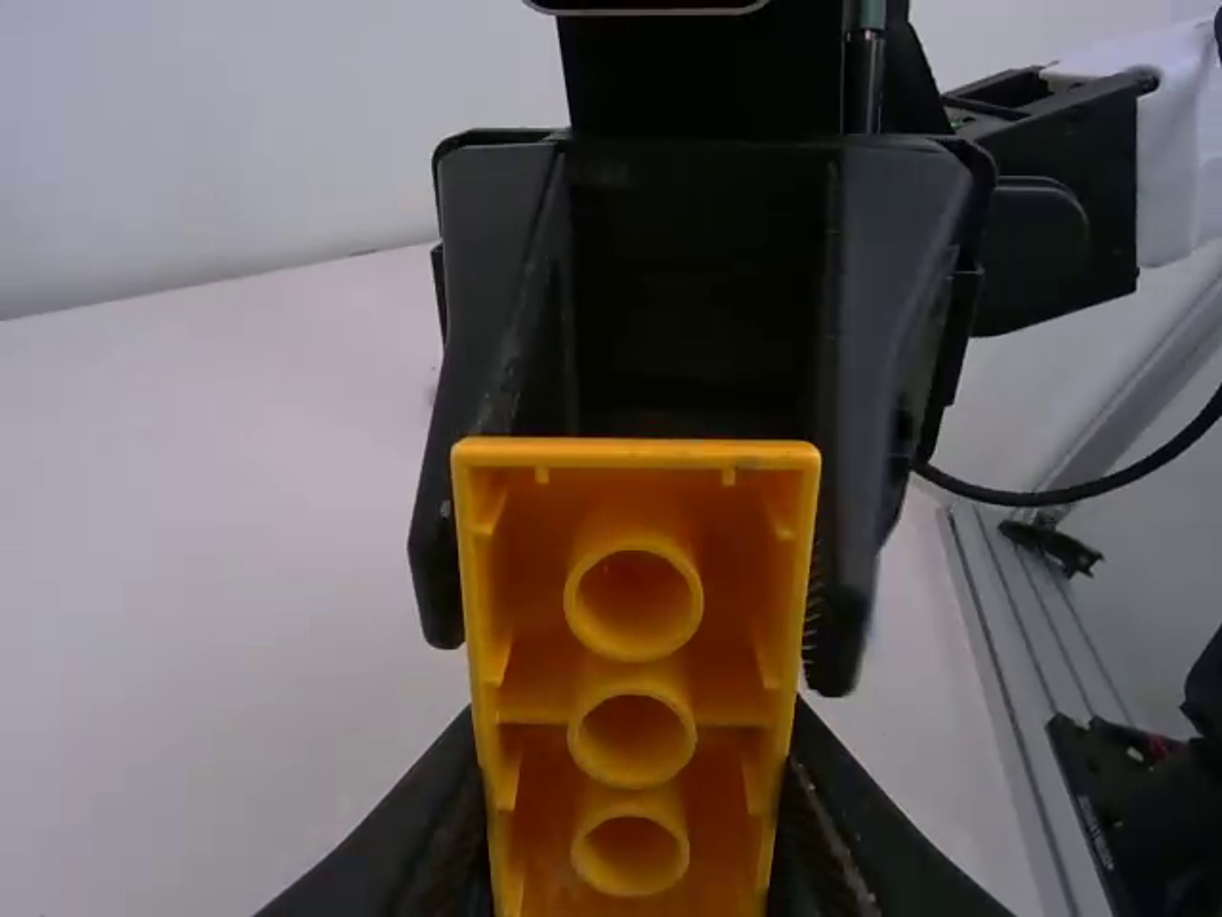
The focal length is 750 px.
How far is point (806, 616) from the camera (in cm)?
7.2
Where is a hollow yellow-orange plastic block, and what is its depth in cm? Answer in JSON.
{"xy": [638, 568], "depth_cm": 7.5}
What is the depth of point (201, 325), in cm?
50.1
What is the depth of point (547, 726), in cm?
7.7
